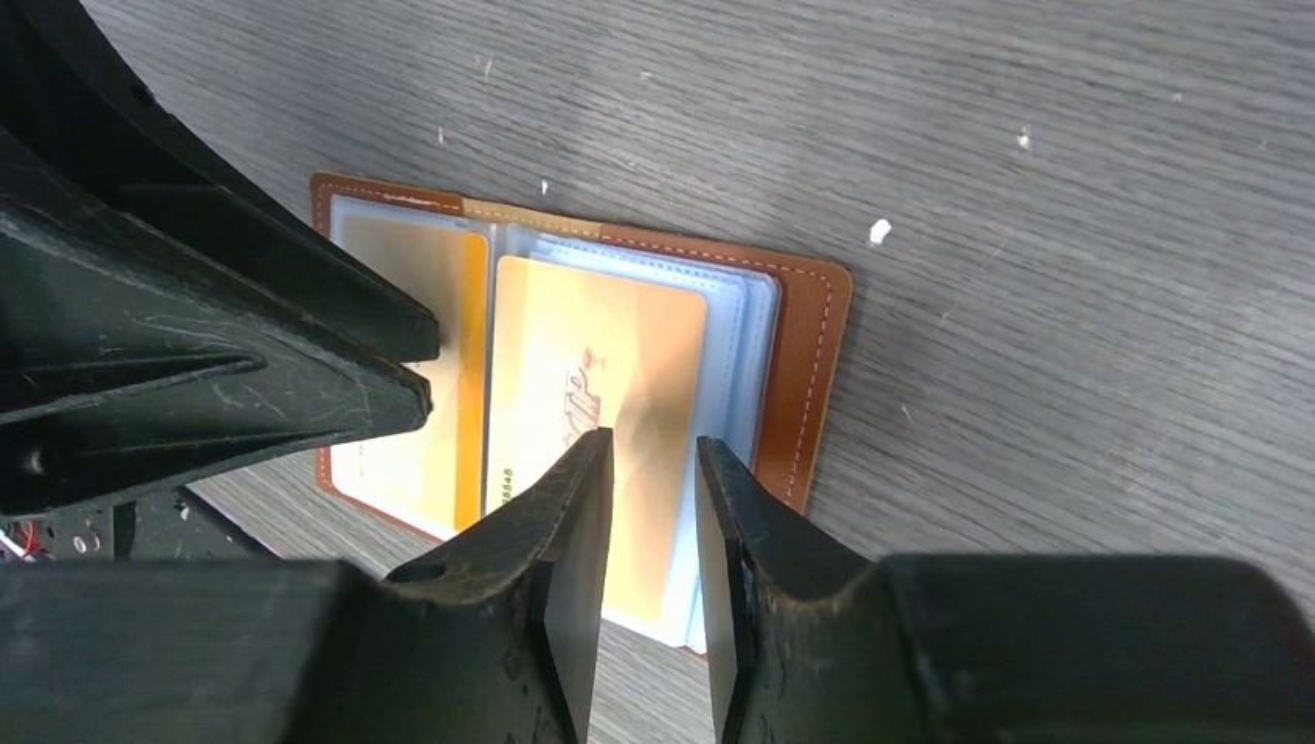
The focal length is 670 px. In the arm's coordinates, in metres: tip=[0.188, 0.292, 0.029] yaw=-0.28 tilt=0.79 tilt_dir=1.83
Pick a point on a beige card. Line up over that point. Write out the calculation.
Beige card: at (596, 334)
Where the gripper would land: (663, 440)
Error right in the picture ≈ -0.016 m
Error up in the picture ≈ 0.024 m
Picture right, in the arm's axes = (cos(yaw), sin(yaw)) = (cos(-0.28), sin(-0.28)) = (0.961, -0.276)
Picture up, in the arm's axes = (-sin(yaw), cos(yaw)) = (0.276, 0.961)
Move = error right × picture right + error up × picture up = -0.016 × (0.961, -0.276) + 0.024 × (0.276, 0.961) = (-0.009, 0.027) m
Goal = tip + move = (0.188, 0.292) + (-0.009, 0.027) = (0.179, 0.319) m
Length of the move = √((-0.009)² + 0.027²) = 0.028 m
Already lined up (within 0.02 m)? 0.028 ≥ 0.02, so no
